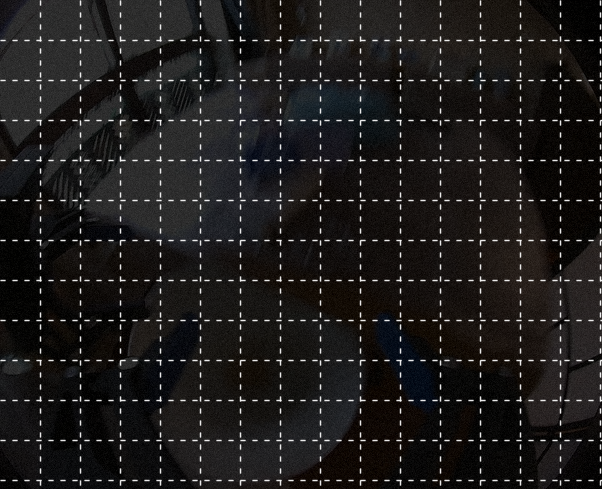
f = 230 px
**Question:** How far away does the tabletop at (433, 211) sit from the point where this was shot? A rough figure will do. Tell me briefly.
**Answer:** The depth is 7 inches.

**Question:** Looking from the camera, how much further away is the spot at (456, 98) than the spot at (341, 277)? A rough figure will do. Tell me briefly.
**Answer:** 24 inches, approximately.

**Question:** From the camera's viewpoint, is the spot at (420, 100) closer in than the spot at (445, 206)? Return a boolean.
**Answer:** False

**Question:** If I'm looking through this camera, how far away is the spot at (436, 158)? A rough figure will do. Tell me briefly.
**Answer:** That's 9 inches.

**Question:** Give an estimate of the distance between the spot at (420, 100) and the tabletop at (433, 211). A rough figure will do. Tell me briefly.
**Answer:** About 48 inches.

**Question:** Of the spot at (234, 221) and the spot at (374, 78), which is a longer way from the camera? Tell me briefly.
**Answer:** Probably the spot at (374, 78).

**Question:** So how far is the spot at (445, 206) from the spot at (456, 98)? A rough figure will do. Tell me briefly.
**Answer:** Best guess: 48 inches.

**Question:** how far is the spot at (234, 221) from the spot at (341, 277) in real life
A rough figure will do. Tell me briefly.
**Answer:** approx 4 inches

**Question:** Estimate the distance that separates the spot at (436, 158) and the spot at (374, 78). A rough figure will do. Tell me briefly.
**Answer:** 44 inches

